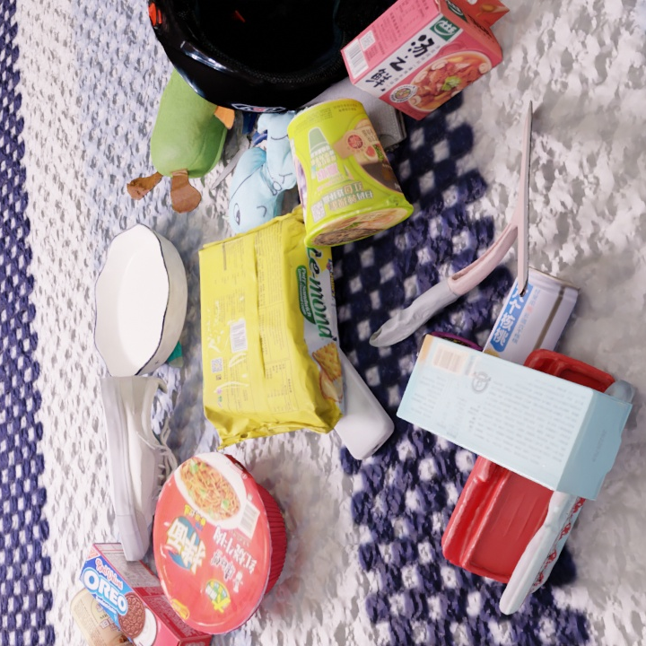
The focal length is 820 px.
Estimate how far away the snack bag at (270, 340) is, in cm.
88.1
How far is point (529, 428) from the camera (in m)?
0.606
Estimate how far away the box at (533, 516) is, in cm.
65.0
